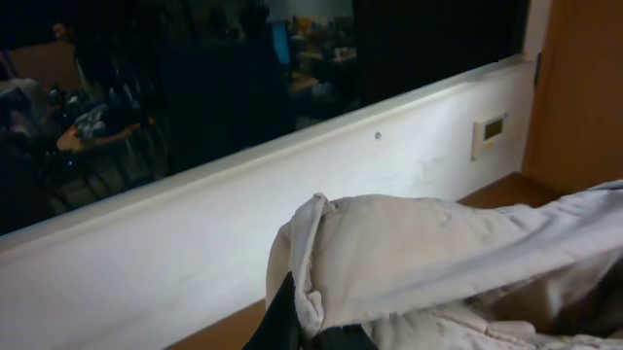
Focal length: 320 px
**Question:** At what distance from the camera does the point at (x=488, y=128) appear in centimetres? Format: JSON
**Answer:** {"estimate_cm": 95.2}

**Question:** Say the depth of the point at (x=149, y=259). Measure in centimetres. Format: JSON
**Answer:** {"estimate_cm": 63.8}

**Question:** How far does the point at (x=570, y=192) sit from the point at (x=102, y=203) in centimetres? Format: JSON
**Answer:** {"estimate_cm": 126.1}

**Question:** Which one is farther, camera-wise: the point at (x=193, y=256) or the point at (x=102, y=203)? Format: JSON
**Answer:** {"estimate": "point at (x=193, y=256)"}

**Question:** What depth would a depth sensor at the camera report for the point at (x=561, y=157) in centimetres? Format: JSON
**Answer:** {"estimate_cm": 97.9}

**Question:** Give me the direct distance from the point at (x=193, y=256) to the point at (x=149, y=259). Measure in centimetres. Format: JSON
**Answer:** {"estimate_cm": 8.5}

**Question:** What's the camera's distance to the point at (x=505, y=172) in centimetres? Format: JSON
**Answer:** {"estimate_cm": 109.3}

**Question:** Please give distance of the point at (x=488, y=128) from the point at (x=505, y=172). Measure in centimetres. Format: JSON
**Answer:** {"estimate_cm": 23.9}

